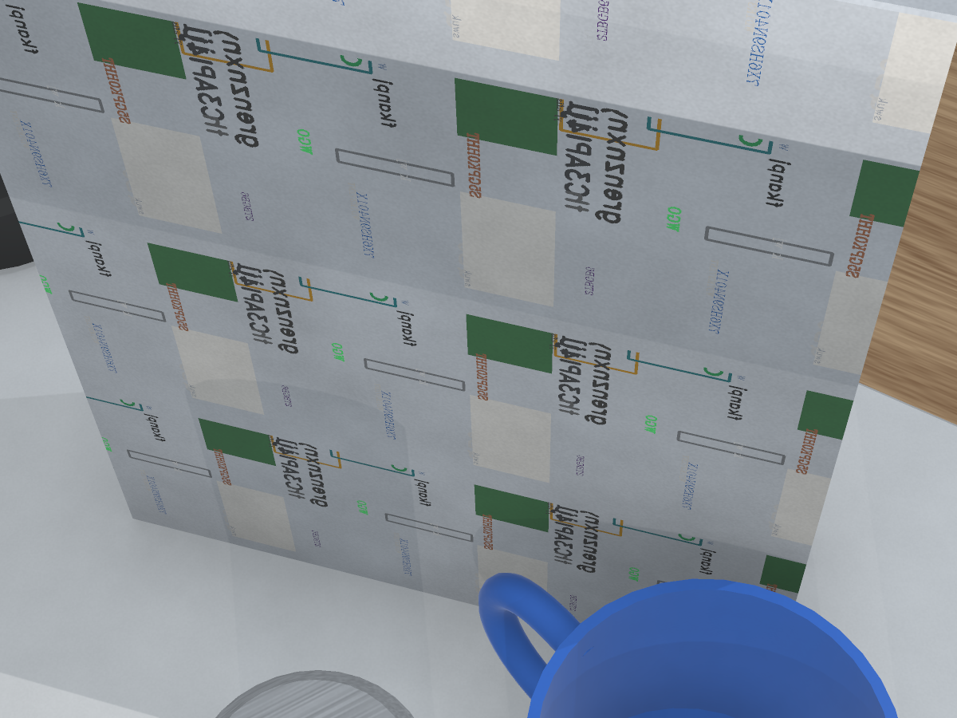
### I need to know which is nearer the camera, the point at 276,382 or the point at 375,584.
point at 276,382

### In this photo, does the mug located at 680,654 lie less than 100 cm from the point the shot was taken from? (yes/no)
Yes.

### Give me the range from the camera to the point at 634,680. Report lengths in cm. Leave out the unit.
49.0

